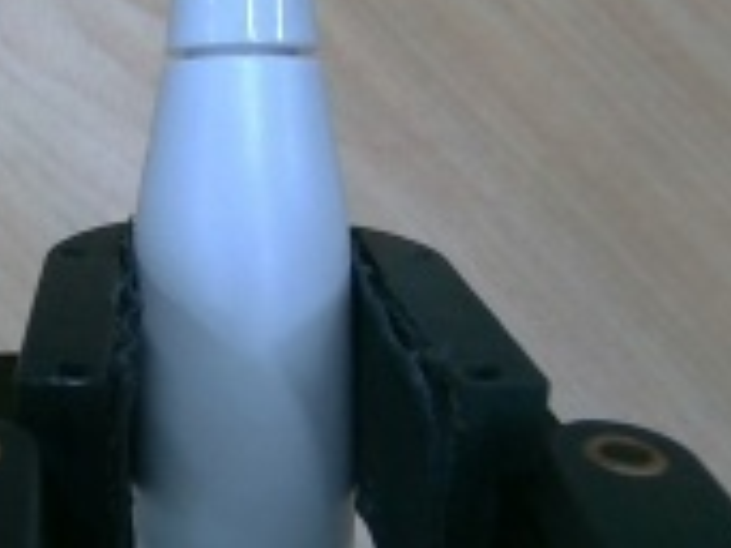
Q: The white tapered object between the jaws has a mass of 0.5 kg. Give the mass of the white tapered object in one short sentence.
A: The white tapered object has a mass of 0.5 kg.
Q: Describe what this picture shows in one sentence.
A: A smooth, white, tapered object sits between the two black jaws of a gripper, above a light wood-grain surface.
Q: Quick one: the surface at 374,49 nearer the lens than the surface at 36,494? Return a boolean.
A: false
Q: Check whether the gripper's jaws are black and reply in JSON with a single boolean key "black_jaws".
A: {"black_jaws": true}
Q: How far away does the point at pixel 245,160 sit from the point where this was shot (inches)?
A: 3.5 in
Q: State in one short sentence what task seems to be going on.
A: The gripper seems to be grasping a white, tapered object.
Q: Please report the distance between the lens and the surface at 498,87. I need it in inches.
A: 7.7 in
